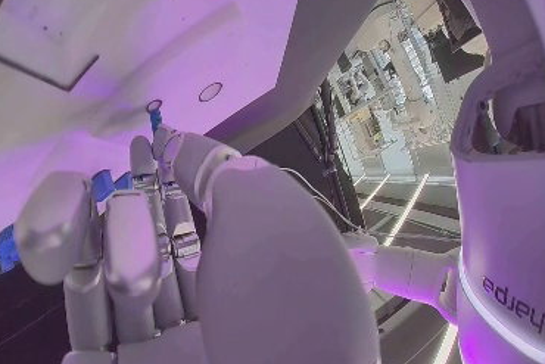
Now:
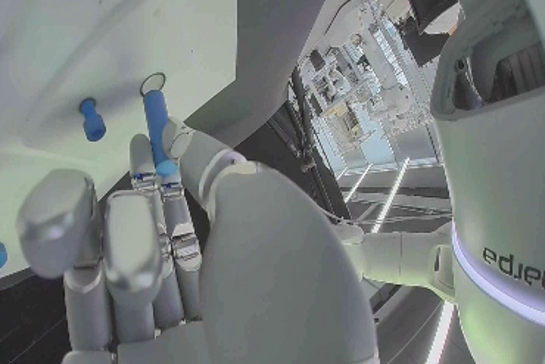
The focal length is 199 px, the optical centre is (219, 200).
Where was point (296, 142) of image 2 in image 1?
[319, 145]
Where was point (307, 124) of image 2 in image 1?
[331, 129]
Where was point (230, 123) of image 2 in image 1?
[260, 123]
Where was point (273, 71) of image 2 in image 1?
[307, 80]
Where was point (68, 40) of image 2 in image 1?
[152, 49]
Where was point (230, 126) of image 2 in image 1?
[259, 126]
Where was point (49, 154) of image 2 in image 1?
[109, 143]
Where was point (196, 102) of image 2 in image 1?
[239, 105]
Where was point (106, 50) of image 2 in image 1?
[181, 61]
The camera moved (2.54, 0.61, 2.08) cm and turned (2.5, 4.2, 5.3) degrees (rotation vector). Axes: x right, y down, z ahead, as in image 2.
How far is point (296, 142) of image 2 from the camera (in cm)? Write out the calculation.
Same point in image 1: (319, 145)
Lens distortion: too large to triangulate
Depth by eye ≈ 67.4 cm
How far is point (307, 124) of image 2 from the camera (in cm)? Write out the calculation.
Same point in image 1: (331, 129)
Lens distortion: too large to triangulate
Depth by eye ≈ 60.4 cm
